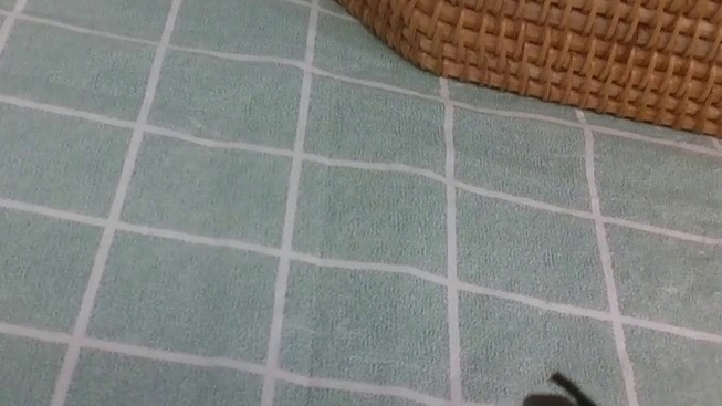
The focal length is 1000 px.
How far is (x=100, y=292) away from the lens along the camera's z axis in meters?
0.242

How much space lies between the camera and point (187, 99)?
301 millimetres

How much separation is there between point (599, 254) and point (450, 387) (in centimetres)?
7.4

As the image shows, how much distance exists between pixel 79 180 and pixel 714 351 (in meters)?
0.180

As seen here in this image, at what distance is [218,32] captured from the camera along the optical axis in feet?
1.074

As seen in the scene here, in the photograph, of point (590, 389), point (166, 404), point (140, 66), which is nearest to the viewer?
point (166, 404)

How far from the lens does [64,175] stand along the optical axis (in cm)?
26.7

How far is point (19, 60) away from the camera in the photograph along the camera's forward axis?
0.295 m

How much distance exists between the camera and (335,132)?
1.006 ft

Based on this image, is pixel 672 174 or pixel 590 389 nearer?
pixel 590 389

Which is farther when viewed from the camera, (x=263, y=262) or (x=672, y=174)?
(x=672, y=174)

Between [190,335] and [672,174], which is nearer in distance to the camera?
[190,335]

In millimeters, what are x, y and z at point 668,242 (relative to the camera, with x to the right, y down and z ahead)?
(92, 12, 309)

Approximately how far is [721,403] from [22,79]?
0.214m

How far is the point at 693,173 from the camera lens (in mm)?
337

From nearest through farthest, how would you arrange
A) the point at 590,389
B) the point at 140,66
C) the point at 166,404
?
the point at 166,404, the point at 590,389, the point at 140,66

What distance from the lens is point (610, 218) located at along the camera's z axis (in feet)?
1.018

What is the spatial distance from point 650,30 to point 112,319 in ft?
0.629

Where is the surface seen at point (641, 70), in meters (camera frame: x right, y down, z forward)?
(0.091, -0.043, 0.333)

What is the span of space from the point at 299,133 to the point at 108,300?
87mm

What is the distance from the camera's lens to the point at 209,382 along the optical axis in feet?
0.762

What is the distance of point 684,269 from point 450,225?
0.235 ft

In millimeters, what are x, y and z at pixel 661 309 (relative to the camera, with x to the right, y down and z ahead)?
(84, 30, 288)
